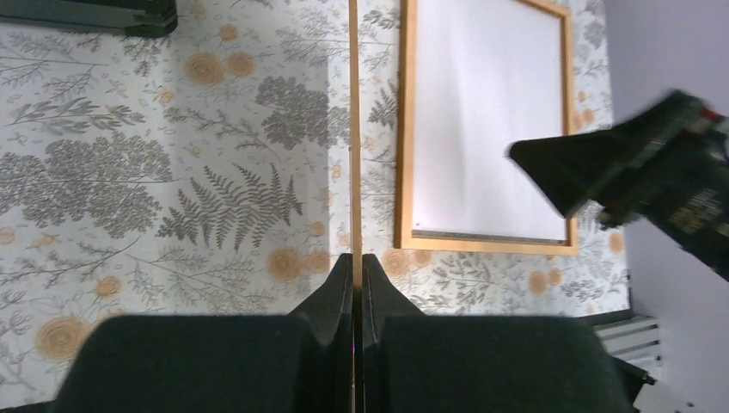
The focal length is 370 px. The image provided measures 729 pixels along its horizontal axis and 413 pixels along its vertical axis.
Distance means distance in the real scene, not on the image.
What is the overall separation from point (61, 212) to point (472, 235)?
19.29 inches

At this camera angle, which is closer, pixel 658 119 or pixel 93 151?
pixel 658 119

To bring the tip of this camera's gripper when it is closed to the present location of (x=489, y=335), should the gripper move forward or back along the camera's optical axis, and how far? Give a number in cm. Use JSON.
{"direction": "back", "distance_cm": 11.6}

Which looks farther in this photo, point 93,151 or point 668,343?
point 668,343

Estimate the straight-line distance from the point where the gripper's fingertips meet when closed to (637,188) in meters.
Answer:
0.210

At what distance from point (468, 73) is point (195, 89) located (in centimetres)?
39.2

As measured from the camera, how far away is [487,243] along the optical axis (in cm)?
55.2

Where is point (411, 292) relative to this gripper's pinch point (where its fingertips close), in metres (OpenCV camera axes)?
(0.063, 0.091, 0.347)

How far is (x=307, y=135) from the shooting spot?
455mm

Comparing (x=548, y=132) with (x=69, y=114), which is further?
(x=548, y=132)

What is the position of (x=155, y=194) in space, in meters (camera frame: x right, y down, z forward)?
(-0.220, -0.017, 0.383)

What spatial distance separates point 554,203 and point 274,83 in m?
0.337

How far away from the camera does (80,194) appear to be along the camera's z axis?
356 mm

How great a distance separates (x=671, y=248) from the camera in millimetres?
682

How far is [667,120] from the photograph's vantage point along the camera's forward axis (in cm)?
21.8

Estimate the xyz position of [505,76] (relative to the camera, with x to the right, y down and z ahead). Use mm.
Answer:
(228, -220, 601)

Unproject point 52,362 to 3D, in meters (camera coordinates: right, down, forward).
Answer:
(-0.290, 0.140, 0.337)

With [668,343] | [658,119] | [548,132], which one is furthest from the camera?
[668,343]

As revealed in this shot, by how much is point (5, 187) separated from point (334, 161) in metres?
0.322

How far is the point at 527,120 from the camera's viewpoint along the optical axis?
2.007 ft

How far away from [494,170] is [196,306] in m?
0.450

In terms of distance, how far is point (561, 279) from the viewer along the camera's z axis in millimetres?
614

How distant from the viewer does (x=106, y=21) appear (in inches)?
13.85

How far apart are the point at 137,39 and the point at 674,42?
2.845 feet

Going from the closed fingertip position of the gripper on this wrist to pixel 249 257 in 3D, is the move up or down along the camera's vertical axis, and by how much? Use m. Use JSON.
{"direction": "down", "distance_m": 0.034}

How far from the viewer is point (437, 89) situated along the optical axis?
1.779ft

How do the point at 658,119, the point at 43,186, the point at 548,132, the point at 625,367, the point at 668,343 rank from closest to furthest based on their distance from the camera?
the point at 658,119
the point at 43,186
the point at 625,367
the point at 548,132
the point at 668,343
